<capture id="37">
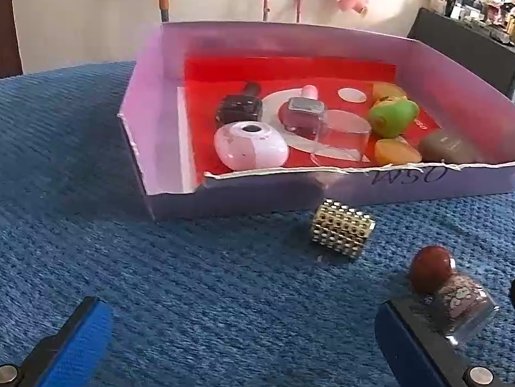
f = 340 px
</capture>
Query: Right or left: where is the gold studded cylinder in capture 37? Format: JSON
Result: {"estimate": "right"}
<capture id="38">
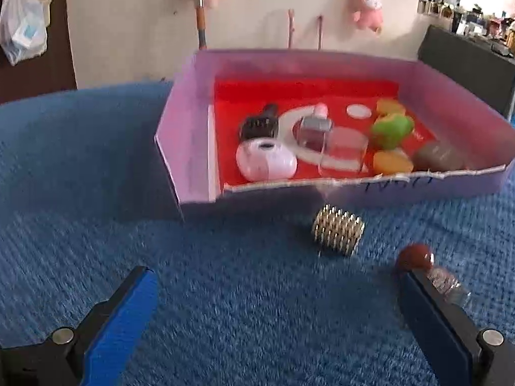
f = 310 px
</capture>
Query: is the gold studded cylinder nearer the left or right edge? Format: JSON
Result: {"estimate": "right"}
